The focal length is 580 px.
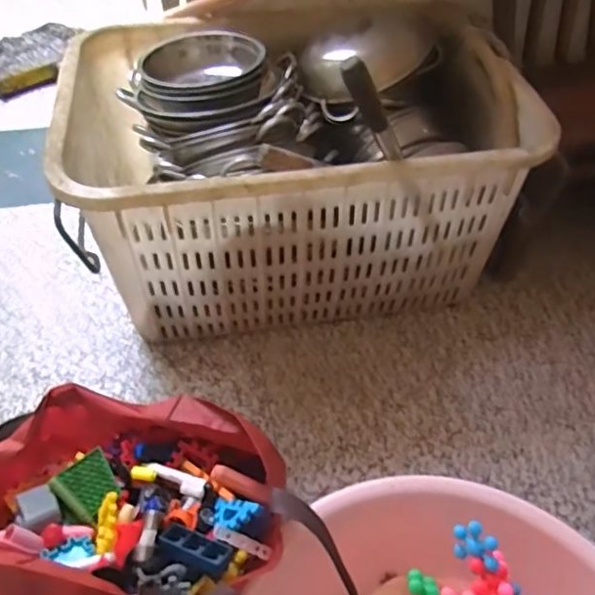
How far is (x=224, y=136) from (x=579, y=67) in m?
0.741

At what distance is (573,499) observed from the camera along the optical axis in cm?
85.1

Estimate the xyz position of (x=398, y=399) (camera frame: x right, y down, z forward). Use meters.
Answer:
(0.166, 0.166, 0.956)

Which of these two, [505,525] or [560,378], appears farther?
[560,378]

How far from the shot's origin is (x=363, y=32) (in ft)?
3.045

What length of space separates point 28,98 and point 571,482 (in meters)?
1.626

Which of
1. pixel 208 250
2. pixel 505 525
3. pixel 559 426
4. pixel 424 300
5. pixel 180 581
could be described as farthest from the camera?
pixel 424 300

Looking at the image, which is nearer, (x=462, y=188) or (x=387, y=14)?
(x=462, y=188)

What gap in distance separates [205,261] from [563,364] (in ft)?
2.107

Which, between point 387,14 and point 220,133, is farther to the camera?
point 387,14

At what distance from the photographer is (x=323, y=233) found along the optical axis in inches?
32.74

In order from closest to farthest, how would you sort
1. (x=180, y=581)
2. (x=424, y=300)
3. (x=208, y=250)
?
(x=180, y=581) → (x=208, y=250) → (x=424, y=300)

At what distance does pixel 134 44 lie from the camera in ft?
3.448

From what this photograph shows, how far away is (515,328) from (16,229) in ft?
3.331

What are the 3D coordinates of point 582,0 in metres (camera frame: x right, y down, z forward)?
(0.533, -0.555, 1.068)

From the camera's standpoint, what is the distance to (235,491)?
2.097 ft

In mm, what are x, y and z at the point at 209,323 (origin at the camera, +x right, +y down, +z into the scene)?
(-144, 43, 965)

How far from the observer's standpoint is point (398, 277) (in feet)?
3.123

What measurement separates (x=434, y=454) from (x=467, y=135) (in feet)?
1.702

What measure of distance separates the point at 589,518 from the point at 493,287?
1.444 feet

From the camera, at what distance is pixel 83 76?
94.5cm

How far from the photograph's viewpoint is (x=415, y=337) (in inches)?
40.69

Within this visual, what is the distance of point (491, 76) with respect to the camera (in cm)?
91.7
